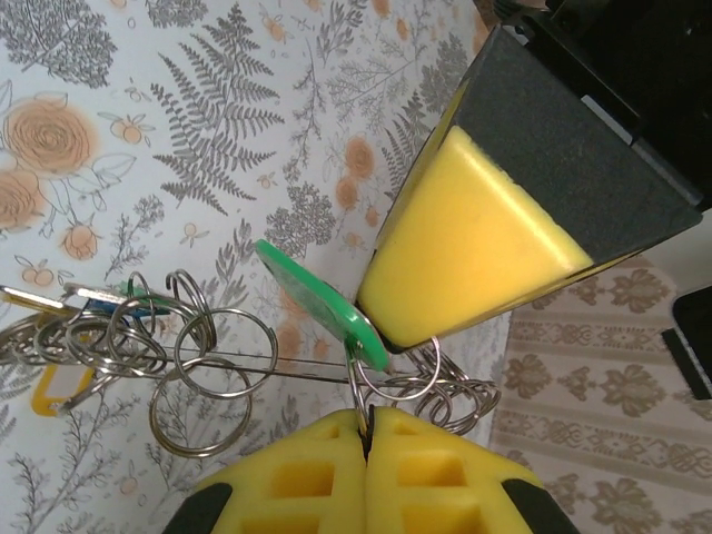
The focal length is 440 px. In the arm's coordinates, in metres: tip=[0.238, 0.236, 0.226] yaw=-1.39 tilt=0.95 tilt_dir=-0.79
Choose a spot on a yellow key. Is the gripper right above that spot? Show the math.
Yellow key: at (55, 394)
Spot straight below the gripper: (63, 347)
Gap right in the picture ~ -0.004 m
Gap up in the picture ~ -0.025 m
Picture right, in the arm's axes = (cos(yaw), sin(yaw)) = (cos(-1.39), sin(-1.39)) = (0.180, -0.984)
Picture up, in the arm's axes = (-sin(yaw), cos(yaw)) = (0.984, 0.180)
Move = gap right * picture right + gap up * picture up = -0.004 * (0.180, -0.984) + (-0.025) * (0.984, 0.180) = (-0.025, -0.001) m
Goal = tip + move = (0.238, 0.236) + (-0.025, -0.001) = (0.213, 0.235) m
Length of the move = sqrt((-0.025)**2 + (-0.001)**2) = 0.025 m
Lined up (within 0.02 m)? 0.025 >= 0.02, so no
